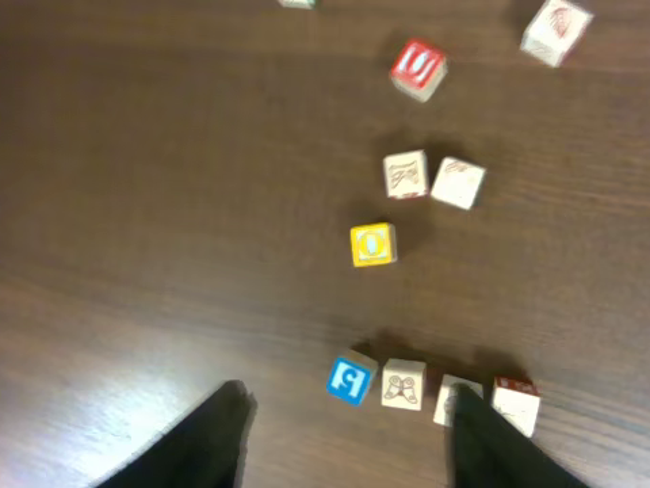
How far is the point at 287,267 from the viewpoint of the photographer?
15.63 inches

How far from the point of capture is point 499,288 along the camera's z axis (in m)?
0.339

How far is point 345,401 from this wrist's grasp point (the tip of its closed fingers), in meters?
0.301

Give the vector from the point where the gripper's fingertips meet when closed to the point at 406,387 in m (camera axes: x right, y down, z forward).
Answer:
(0.058, 0.073, 0.233)

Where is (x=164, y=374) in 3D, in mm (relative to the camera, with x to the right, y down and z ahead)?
(-157, 129, 438)

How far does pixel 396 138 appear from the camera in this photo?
367 mm

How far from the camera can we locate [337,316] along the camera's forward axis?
1.250 feet

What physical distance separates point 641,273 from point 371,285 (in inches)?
7.93

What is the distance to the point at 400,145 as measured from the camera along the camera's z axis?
1.201ft

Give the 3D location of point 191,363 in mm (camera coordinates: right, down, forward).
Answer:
(-128, 115, 429)

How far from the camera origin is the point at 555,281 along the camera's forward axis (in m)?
0.326

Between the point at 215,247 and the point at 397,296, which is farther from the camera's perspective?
the point at 215,247

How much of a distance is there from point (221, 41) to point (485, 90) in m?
0.252

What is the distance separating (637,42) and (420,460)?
0.362 metres

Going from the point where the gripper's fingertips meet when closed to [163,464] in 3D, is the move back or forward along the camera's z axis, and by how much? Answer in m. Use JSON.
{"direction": "back", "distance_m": 0.034}

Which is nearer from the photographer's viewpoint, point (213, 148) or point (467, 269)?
point (467, 269)

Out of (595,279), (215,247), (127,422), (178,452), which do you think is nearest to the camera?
(178,452)

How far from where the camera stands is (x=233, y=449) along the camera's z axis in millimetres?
90

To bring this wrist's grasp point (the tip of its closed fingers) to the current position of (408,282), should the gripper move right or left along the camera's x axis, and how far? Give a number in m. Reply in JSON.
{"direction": "right", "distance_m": 0.065}

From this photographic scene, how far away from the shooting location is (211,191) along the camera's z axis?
0.424 metres

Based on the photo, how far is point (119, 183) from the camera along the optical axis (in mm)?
460

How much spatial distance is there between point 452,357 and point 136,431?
324mm

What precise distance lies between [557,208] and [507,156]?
0.180 ft

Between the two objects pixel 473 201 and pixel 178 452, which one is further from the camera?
pixel 473 201

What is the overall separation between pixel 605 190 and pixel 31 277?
0.569 m

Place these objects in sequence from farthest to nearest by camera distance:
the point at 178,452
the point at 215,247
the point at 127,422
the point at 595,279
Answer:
the point at 127,422
the point at 215,247
the point at 595,279
the point at 178,452

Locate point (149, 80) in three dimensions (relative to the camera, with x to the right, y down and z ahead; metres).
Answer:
(-0.177, -0.166, 0.451)
